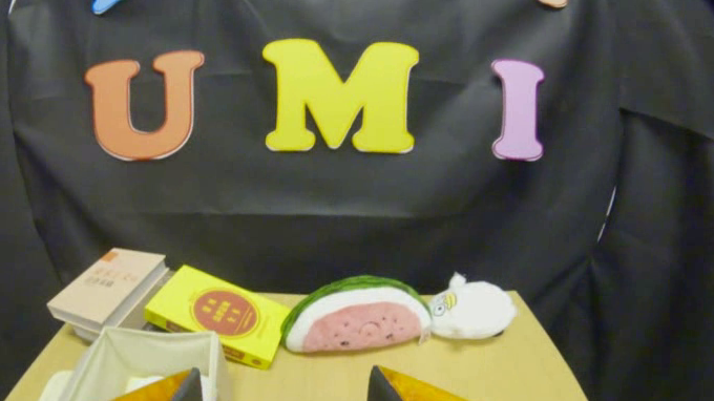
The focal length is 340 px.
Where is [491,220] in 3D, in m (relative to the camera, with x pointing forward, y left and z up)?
(0.873, -0.372, -0.056)

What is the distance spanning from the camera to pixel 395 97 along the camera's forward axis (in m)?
0.750

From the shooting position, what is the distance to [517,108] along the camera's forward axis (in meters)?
0.781

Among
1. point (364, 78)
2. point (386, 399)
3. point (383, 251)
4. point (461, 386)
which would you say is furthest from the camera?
point (383, 251)

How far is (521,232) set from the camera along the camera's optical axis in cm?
89.4

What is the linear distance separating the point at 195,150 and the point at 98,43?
0.469m

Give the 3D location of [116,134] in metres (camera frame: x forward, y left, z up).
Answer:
(0.680, 0.591, 0.209)

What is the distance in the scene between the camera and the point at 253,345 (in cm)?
52.7

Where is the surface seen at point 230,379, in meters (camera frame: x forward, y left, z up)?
(0.483, 0.209, -0.359)

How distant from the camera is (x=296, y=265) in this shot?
839mm

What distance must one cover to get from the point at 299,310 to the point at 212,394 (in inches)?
11.49

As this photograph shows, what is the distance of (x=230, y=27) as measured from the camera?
653mm

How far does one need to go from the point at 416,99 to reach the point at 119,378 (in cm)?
87.5

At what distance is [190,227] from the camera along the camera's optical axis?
776 mm

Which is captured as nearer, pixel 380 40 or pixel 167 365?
pixel 167 365

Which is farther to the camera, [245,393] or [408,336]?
[408,336]

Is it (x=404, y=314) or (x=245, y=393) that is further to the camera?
(x=404, y=314)

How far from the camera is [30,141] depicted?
616mm

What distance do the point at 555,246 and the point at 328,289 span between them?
2.459ft

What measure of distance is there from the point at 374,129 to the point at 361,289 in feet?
1.339

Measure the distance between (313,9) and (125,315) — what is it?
33.54 inches

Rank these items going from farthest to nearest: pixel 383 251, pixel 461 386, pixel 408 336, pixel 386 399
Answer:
1. pixel 383 251
2. pixel 408 336
3. pixel 461 386
4. pixel 386 399

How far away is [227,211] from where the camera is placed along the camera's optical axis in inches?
30.61
